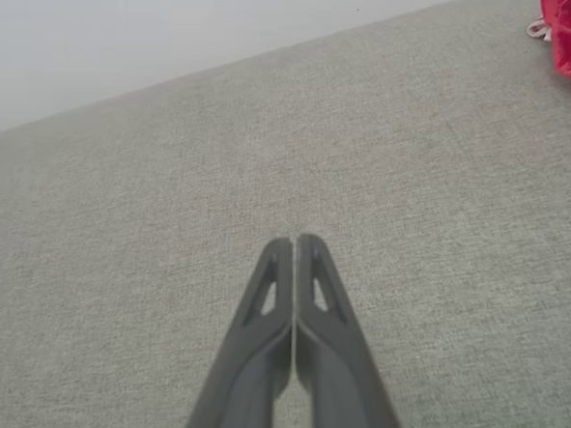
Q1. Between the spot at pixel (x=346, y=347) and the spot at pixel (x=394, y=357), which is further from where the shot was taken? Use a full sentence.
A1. As for the spot at pixel (x=394, y=357) and the spot at pixel (x=346, y=347), the farther away is the spot at pixel (x=394, y=357).

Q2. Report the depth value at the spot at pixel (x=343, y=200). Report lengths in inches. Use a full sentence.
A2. From the lens, the spot at pixel (x=343, y=200) is about 9.0 inches away.

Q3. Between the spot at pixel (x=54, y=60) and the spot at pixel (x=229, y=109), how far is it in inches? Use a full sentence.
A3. The spot at pixel (x=229, y=109) and the spot at pixel (x=54, y=60) sit about 13.7 inches from each other.

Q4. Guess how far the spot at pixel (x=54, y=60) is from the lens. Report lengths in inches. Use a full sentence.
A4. Along the camera's viewing axis, the spot at pixel (x=54, y=60) is 21.8 inches out.

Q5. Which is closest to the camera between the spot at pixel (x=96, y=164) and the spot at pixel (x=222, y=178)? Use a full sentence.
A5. Between the spot at pixel (x=96, y=164) and the spot at pixel (x=222, y=178), the one that comes first in depth is the spot at pixel (x=222, y=178).

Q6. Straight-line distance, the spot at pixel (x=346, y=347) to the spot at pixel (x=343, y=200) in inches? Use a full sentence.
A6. Measured point to point, the spot at pixel (x=346, y=347) and the spot at pixel (x=343, y=200) are 6.0 inches apart.

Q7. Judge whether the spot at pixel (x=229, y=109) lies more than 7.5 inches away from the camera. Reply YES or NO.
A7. YES

